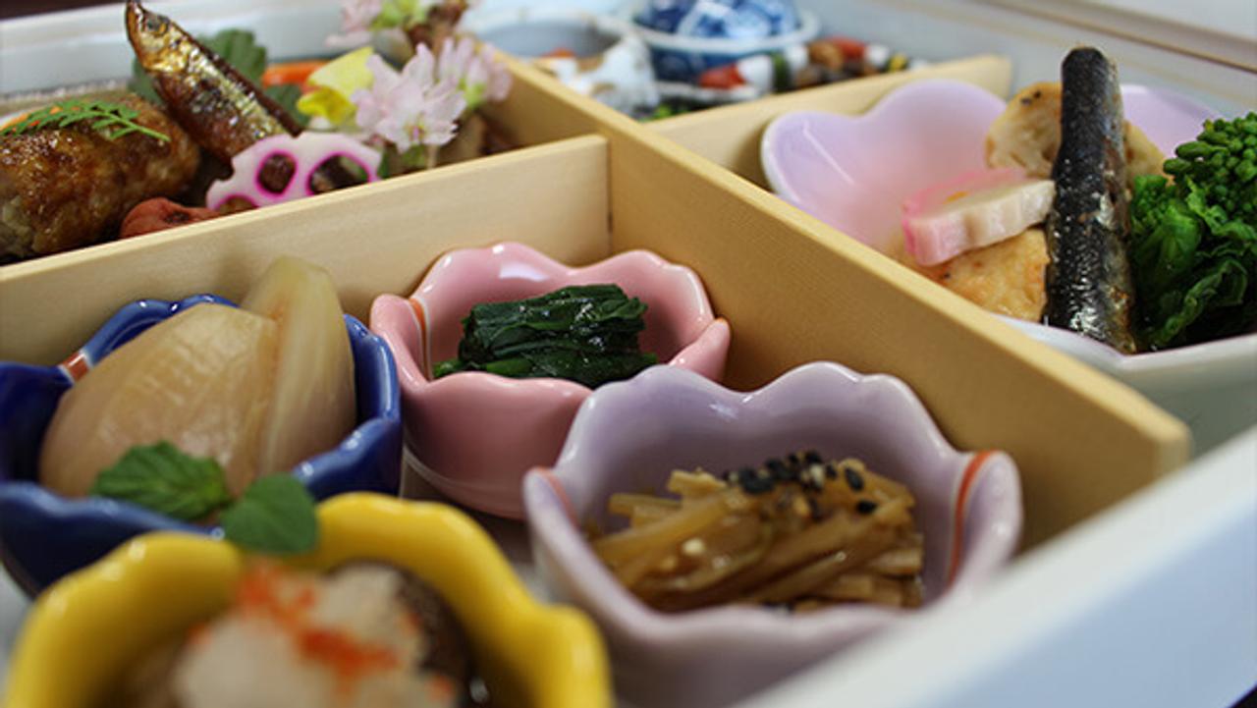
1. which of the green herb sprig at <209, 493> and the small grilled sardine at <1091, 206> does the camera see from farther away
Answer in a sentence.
It would be the small grilled sardine.
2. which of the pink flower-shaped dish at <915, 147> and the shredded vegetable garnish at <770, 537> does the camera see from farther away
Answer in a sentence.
It would be the pink flower-shaped dish.
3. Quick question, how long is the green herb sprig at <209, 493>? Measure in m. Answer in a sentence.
That's around 0.028 m.
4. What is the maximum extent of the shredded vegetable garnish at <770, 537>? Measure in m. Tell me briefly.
Looks like 0.042 m.
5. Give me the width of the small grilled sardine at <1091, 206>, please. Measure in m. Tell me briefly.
The small grilled sardine at <1091, 206>: about 0.013 m.
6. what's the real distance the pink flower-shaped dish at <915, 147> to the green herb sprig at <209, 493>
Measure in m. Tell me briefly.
Somewhere around 0.183 m.
